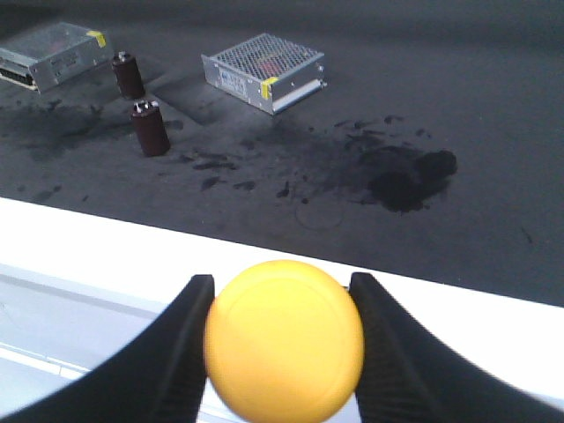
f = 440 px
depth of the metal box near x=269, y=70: 0.511 meters
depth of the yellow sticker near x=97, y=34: 0.622 meters
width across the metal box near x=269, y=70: 0.129 meters
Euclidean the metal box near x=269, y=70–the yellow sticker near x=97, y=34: 0.282 meters
